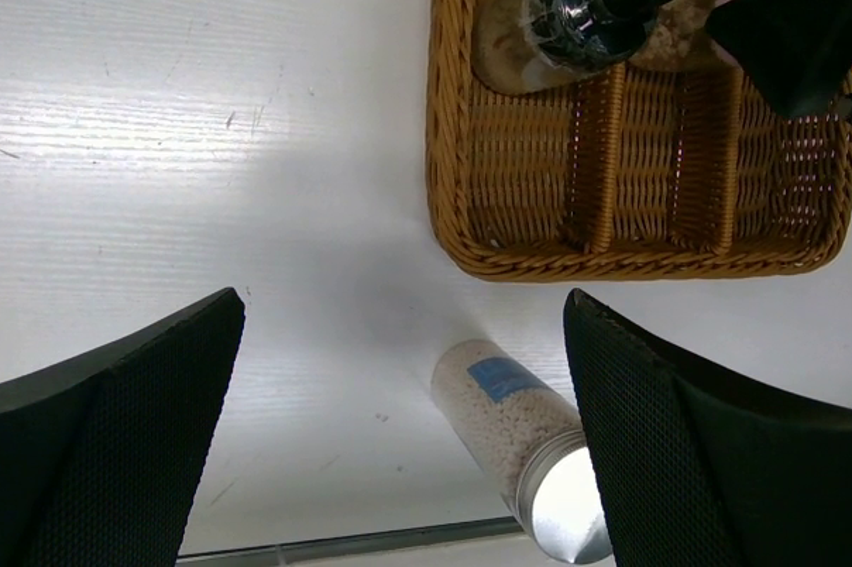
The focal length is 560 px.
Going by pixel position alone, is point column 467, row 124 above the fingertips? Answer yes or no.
Yes
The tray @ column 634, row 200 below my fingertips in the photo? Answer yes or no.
No
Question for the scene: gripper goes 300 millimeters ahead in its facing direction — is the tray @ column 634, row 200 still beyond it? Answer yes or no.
No
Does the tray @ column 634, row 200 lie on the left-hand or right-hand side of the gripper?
right
